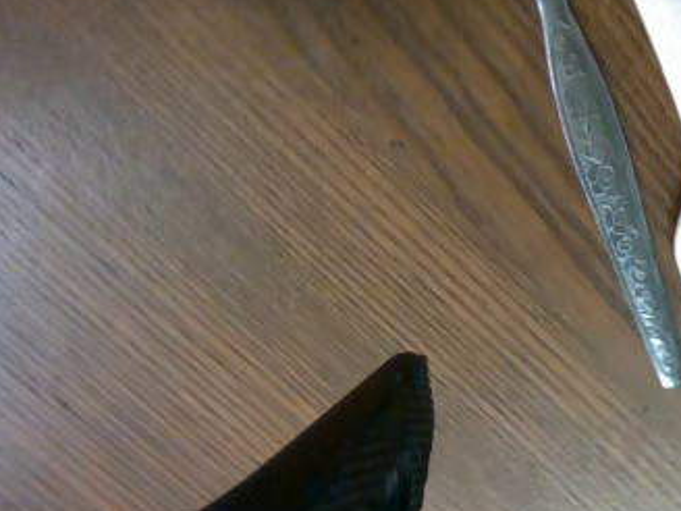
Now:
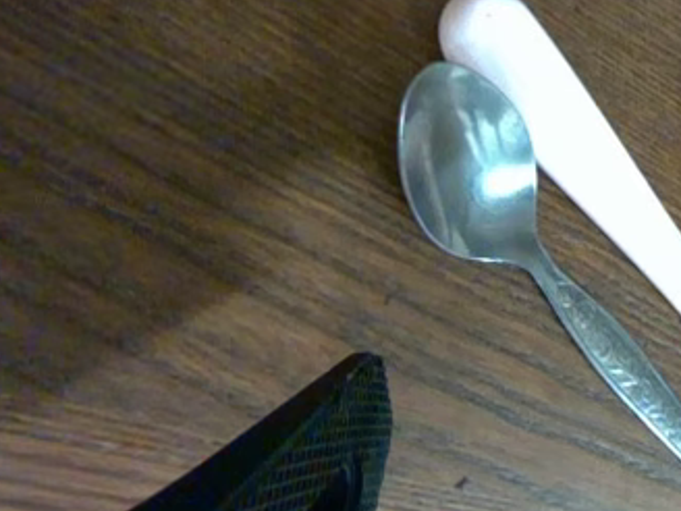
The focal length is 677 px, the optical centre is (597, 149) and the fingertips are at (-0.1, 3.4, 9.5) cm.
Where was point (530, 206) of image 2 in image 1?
out of view
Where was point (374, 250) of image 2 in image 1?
out of view
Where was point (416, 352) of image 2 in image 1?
[405, 16]
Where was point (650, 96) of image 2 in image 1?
out of view
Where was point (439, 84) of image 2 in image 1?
out of view
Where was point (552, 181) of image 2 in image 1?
out of view
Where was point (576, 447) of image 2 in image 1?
[513, 185]
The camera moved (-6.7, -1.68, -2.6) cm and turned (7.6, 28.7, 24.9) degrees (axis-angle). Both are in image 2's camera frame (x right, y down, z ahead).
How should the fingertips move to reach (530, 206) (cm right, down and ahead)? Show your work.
Match in image 1: out of view, so can't triangulate
Depth by eye ≈ 13.4 cm
Right of the camera = (x - centre x) · depth / focal length = (530 - 597) · 13.4 / 677 = -1.3 cm
Down from the camera = (y - centre y) · depth / focal length = (206 - 149) · 13.4 / 677 = 1.1 cm
Offset = (right, down, depth) - fingertips = (-1.3, 1.1, 13.4) - (-0.1, 3.4, 9.5) = (-1.2, -2.3, 3.9) cm
If I closed now, would that point be between the fingertips? no
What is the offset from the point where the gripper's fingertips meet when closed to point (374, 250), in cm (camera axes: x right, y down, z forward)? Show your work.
Match in image 1: out of view, so can't triangulate
Depth by eye ≈ 12.4 cm
Right of the camera = (x - centre x) · depth / focal length = (374 - 597) · 12.4 / 677 = -4.1 cm
Down from the camera = (y - centre y) · depth / focal length = (250 - 149) · 12.4 / 677 = 1.8 cm
Offset = (right, down, depth) - fingertips = (-4.1, 1.8, 12.4) - (-0.1, 3.4, 9.5) = (-4.0, -1.6, 2.9) cm
If I closed now, would that point be between the fingertips? no
